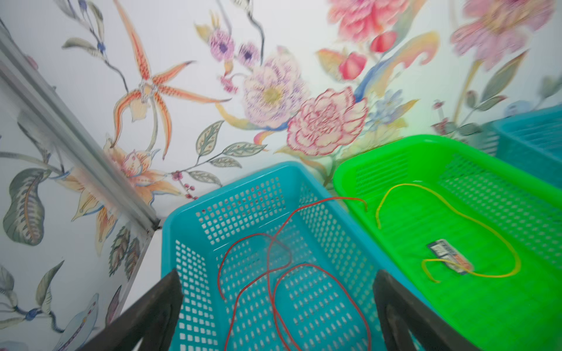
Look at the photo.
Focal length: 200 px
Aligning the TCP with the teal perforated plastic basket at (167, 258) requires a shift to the left.
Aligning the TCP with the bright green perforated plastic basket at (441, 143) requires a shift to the right.
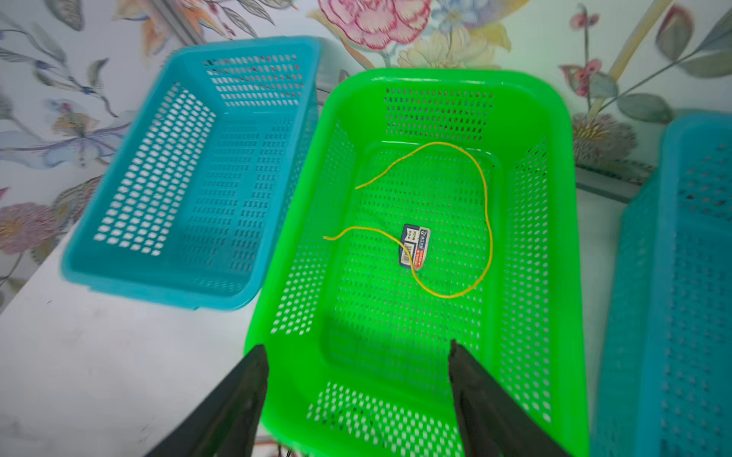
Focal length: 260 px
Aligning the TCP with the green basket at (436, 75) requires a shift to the right.
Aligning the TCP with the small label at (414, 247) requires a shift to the right.
